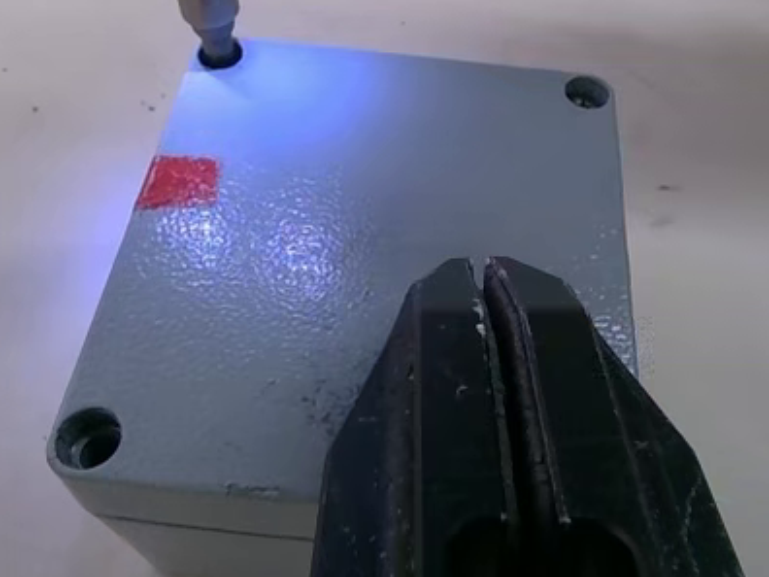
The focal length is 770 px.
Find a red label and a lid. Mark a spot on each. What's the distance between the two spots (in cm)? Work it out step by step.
Red label: pixel (181, 179), depth ≈ 11.4 cm
Lid: pixel (367, 263), depth ≈ 10.8 cm
Difference in the image plane ≈ 3.1 cm
Depth difference = 11.4 - 10.8 = 0.6 cm
Total distance = sqrt(difference in the image plane^2 + depth difference^2) = sqrt(3.1^2 + 0.6^2) = 3.2 cm
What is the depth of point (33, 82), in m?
0.19
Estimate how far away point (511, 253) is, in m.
0.11
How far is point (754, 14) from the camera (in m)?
0.23
